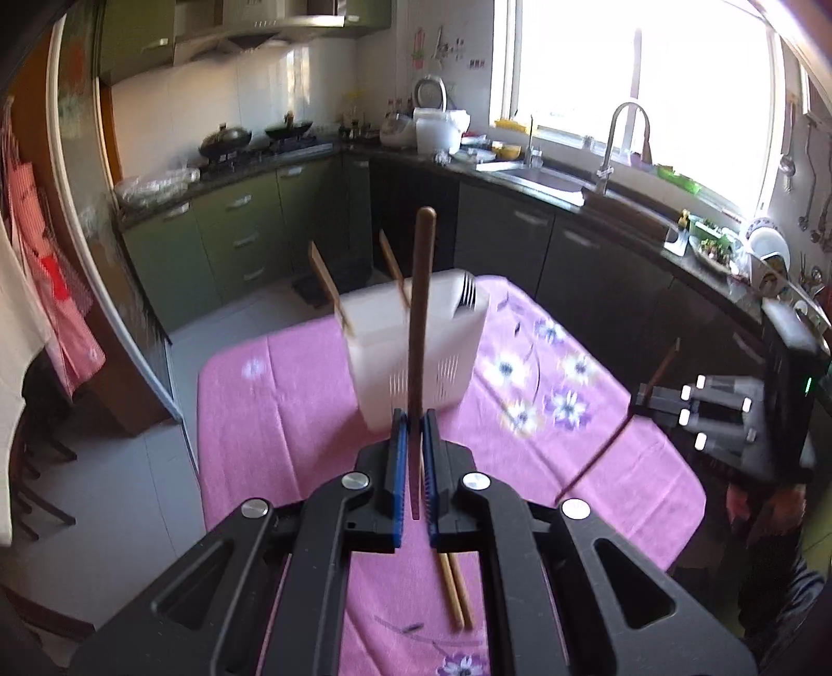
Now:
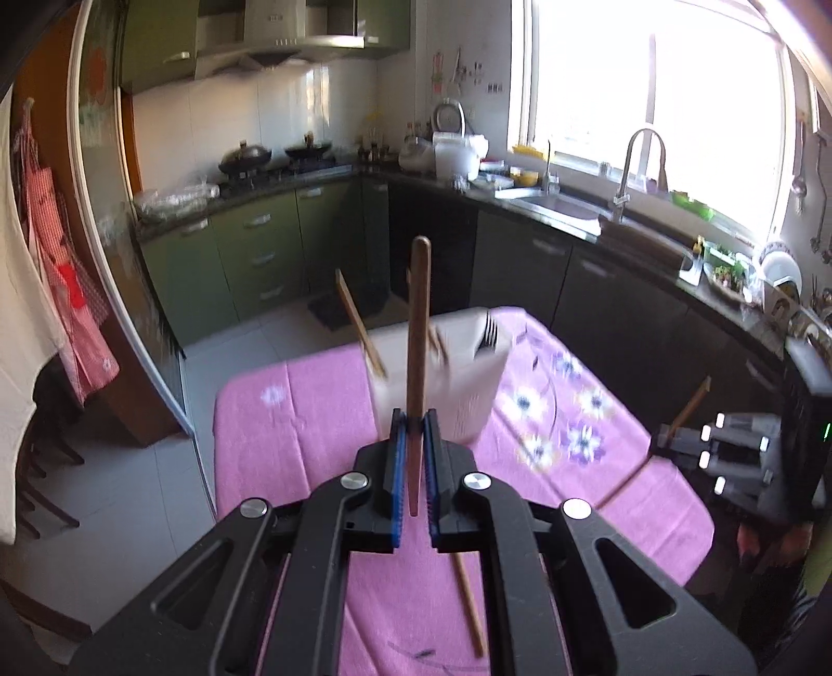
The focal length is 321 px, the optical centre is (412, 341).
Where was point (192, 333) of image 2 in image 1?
[176, 318]
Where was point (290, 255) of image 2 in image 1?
[272, 234]
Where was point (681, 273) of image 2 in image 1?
[667, 245]
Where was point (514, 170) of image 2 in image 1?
[495, 144]
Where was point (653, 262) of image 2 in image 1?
[637, 233]
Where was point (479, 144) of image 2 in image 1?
[460, 119]
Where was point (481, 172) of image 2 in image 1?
[463, 146]
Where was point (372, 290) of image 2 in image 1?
[355, 267]
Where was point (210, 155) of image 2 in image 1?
[190, 139]
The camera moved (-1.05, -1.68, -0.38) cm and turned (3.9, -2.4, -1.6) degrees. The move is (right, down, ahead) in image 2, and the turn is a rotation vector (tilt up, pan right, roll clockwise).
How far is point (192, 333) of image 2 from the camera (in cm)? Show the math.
Match in image 1: (176, 318)
Lens distortion: too large to triangulate
Depth by eye ≈ 151.0 cm
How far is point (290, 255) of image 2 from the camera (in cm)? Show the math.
Match in image 1: (272, 234)
Lens distortion: too large to triangulate
Depth by eye ≈ 166.3 cm
